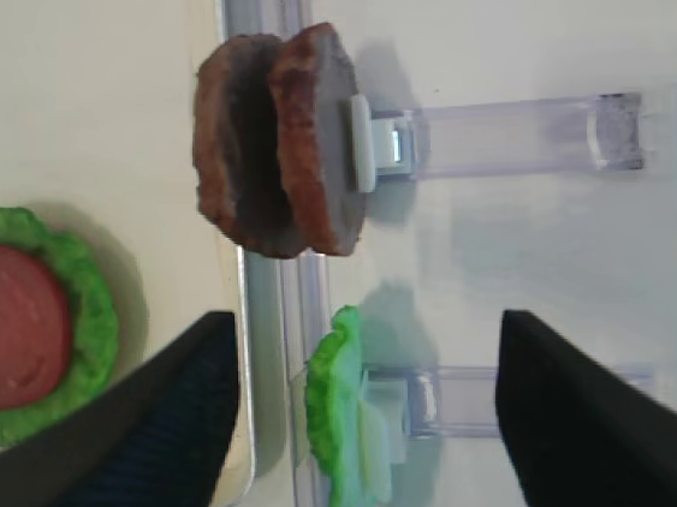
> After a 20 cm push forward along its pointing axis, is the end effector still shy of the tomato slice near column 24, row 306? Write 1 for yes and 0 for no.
0
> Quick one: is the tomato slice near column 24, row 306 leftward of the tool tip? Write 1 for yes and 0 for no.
1
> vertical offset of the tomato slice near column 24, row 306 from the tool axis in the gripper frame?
7.1 cm down
